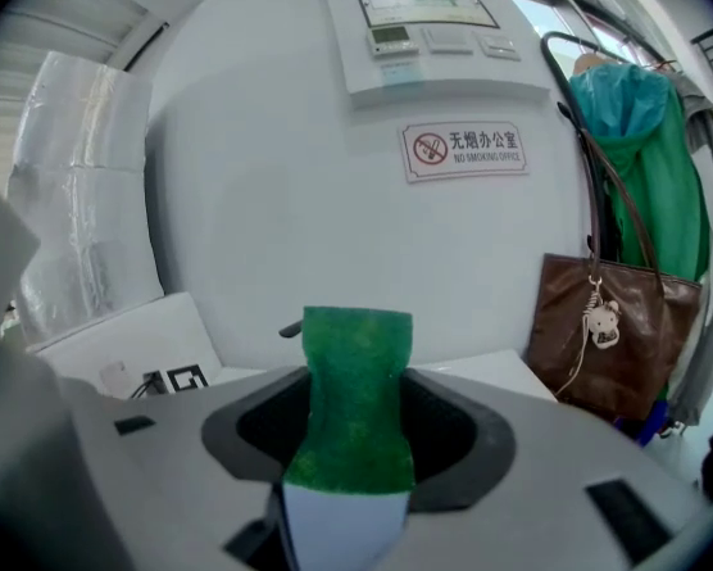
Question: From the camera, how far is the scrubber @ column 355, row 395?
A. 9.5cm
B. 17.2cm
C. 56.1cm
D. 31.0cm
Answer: A

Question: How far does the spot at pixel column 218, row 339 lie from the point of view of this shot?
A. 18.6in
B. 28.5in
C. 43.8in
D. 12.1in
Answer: A

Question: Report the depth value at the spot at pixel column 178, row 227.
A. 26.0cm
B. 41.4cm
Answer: B

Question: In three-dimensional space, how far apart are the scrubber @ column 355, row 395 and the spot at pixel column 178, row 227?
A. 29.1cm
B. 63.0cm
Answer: B

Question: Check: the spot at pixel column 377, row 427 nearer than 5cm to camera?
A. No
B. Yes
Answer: A

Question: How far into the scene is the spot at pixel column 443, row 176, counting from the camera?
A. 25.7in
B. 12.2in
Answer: B

